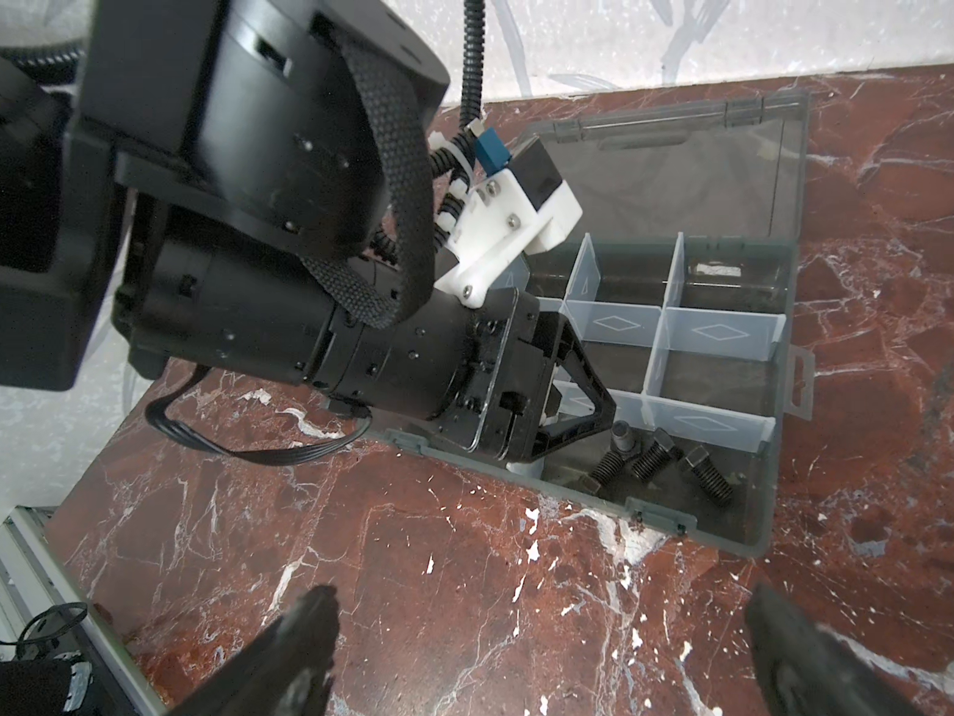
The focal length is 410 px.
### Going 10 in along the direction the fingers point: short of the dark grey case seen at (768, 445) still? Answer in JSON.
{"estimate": false}

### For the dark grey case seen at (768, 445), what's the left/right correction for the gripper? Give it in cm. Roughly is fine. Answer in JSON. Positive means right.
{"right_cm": 14}

